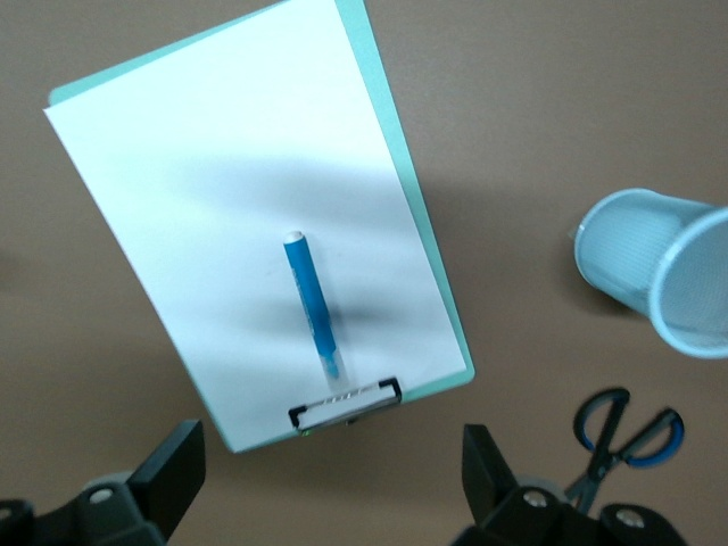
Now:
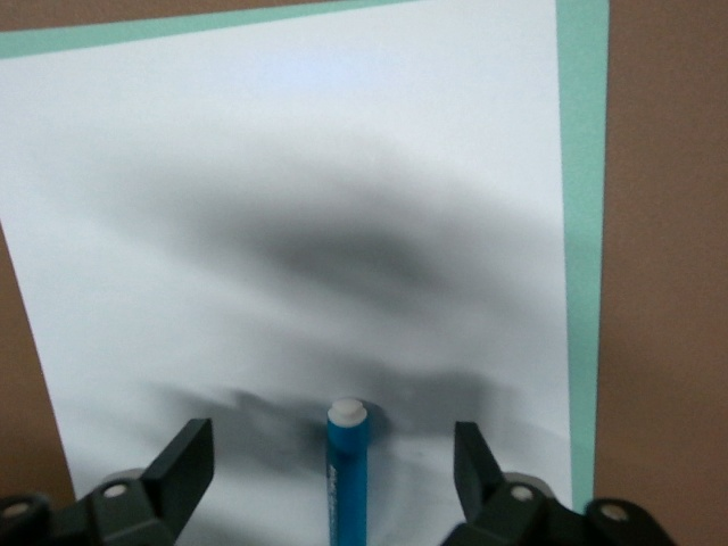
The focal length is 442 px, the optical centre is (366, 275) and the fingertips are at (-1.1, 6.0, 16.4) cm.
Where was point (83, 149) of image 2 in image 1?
[112, 144]
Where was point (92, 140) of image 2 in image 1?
[114, 139]
